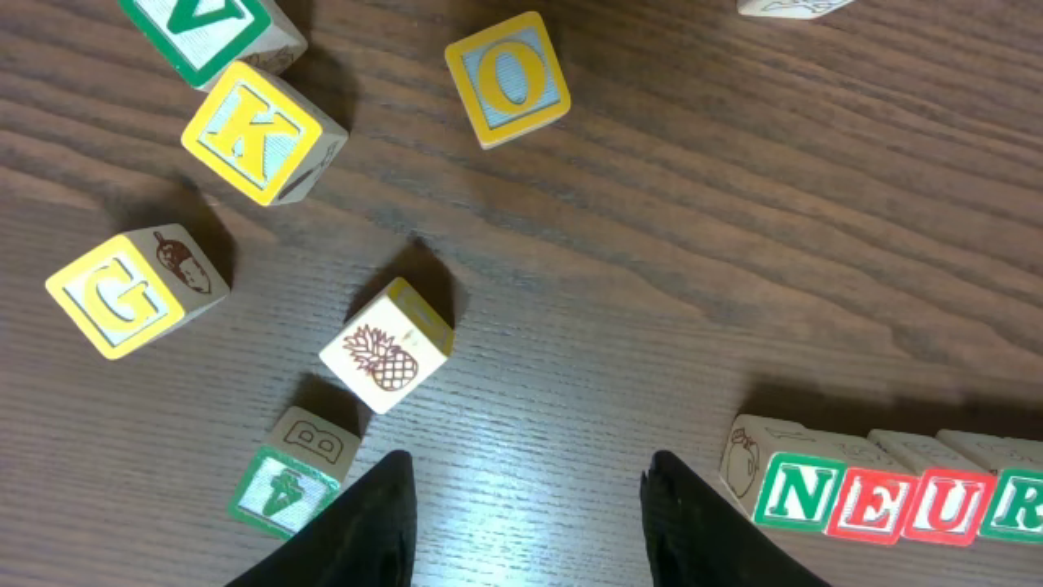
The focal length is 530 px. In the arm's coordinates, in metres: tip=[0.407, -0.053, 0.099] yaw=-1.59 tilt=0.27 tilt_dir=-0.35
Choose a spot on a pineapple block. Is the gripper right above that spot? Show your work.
Pineapple block: pixel (385, 353)
Where the gripper would land: (497, 327)
Error right in the image ~ -0.037 m
Error up in the image ~ 0.000 m
Image right, in the arm's axes = (cos(yaw), sin(yaw)) = (cos(-1.59), sin(-1.59)) = (-0.019, -1.000)
Image up, in the arm's axes = (-sin(yaw), cos(yaw)) = (1.000, -0.019)
Move = error right * image right + error up * image up = -0.037 * (-0.019, -1.000) + 0.000 * (1.000, -0.019) = (0.001, 0.037) m
Goal = tip + move = (0.407, -0.053) + (0.001, 0.037) = (0.408, -0.016) m
Distance to move = sqrt(0.001**2 + 0.037**2) = 0.037 m
Lined up (within 0.02 m)? 0.037 >= 0.02, so no
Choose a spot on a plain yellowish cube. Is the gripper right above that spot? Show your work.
Plain yellowish cube: pixel (142, 284)
Where the gripper would land: (497, 327)
Error right in the image ~ -0.107 m
Error up in the image ~ 0.022 m
Image right, in the arm's axes = (cos(yaw), sin(yaw)) = (cos(-1.59), sin(-1.59)) = (-0.019, -1.000)
Image up, in the arm's axes = (-sin(yaw), cos(yaw)) = (1.000, -0.019)
Move = error right * image right + error up * image up = -0.107 * (-0.019, -1.000) + 0.022 * (1.000, -0.019) = (0.024, 0.107) m
Goal = tip + move = (0.407, -0.053) + (0.024, 0.107) = (0.431, 0.054) m
Distance to move = sqrt(0.024**2 + 0.107**2) = 0.110 m
Lined up (within 0.02 m)? 0.110 >= 0.02, so no
